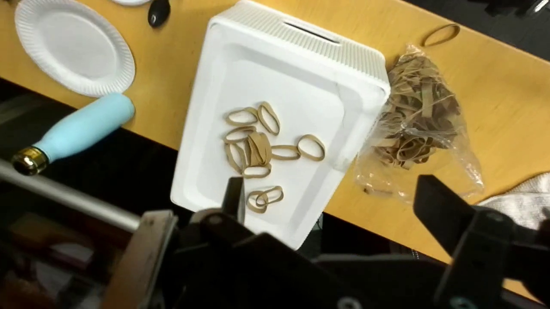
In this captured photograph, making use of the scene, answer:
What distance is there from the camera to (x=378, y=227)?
74.3 cm

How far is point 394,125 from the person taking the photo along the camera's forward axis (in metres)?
0.451

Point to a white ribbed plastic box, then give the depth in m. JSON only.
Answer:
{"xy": [296, 86], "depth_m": 0.447}

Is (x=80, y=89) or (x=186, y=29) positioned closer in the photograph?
(x=186, y=29)

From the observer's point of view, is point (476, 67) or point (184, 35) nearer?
point (476, 67)

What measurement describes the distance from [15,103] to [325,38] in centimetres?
82.8

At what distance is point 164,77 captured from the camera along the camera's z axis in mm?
648

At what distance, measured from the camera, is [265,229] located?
0.590 m

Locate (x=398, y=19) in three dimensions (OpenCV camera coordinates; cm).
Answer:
(20.6, -22.7, 52.5)

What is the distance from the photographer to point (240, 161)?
0.525m

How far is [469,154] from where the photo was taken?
41.0cm

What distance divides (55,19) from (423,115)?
0.705 meters

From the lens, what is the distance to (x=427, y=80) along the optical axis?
0.468 metres

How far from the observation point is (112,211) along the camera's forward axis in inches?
25.61

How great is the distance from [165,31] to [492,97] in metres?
0.612

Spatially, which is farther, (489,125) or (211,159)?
(489,125)

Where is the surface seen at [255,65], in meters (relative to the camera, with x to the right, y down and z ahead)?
(-0.026, -0.126, 0.444)

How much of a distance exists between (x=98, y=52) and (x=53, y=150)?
239 mm
